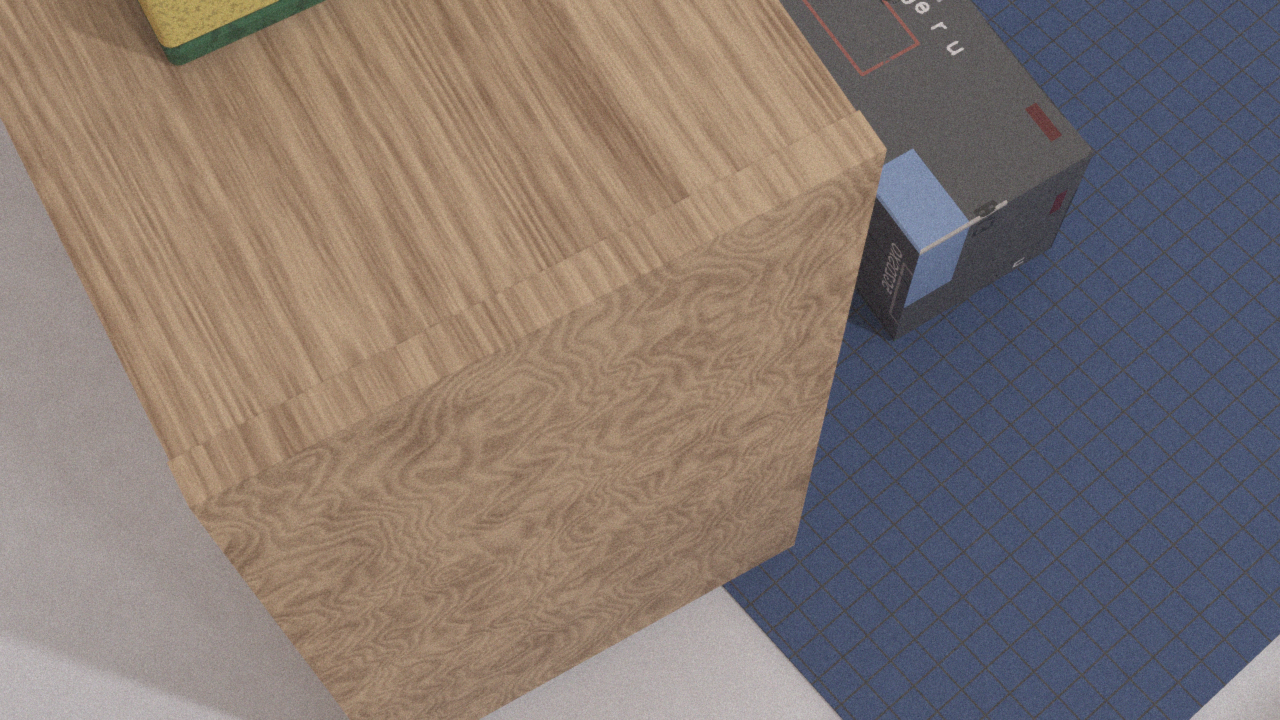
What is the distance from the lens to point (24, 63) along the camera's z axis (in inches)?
15.29

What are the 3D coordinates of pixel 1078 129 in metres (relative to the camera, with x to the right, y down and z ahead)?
(0.165, -0.087, 0.697)

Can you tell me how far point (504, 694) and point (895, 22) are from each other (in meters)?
0.261

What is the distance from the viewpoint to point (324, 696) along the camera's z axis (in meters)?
0.619

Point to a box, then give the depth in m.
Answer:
(948, 150), 0.611 m

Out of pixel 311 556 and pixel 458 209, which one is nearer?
pixel 458 209

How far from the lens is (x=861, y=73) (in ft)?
2.041

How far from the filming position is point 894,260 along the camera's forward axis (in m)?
0.621

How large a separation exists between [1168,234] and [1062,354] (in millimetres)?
64

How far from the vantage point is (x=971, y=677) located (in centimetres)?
61.8

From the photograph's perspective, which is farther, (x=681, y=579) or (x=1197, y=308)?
(x=1197, y=308)

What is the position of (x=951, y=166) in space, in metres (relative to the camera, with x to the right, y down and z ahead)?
(0.102, -0.064, 0.608)

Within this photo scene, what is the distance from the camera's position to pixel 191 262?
0.370 metres

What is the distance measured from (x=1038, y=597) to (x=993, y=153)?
0.496 ft

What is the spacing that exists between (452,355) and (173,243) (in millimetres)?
62

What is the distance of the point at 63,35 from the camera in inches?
15.39

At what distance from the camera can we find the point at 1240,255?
0.677 meters

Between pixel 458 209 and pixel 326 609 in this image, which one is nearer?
pixel 458 209
